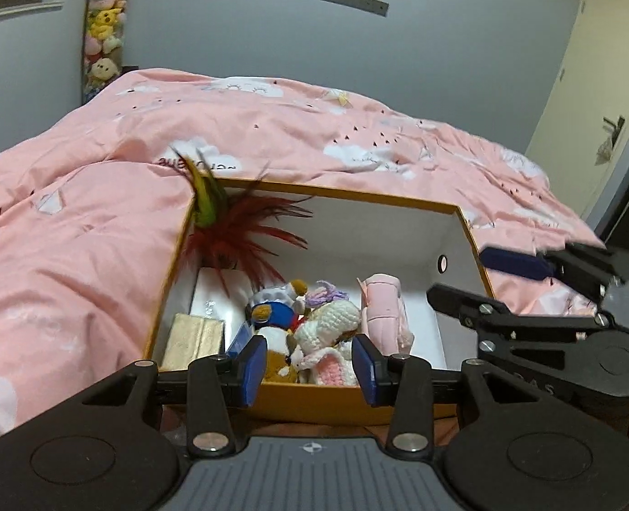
The z-distance from the camera to the surface at x=148, y=211 is 15 inches.
The depth at the surface at x=512, y=75 is 75 inches.
The segment joining the surface at x=560, y=332 and the surface at x=398, y=45 has a length of 88 inches.
Given the surface at x=398, y=45 and the surface at x=134, y=256, the farther one from the lens is the surface at x=398, y=45.
Measured from the camera, the surface at x=41, y=217 is 13 inches away.
Along the camera's viewing axis, the surface at x=298, y=32 is 69 inches out.
The surface at x=560, y=332 appears at a camera distance of 5 inches.
Between the surface at x=134, y=256 and the surface at x=298, y=32, the distance is 78 inches.
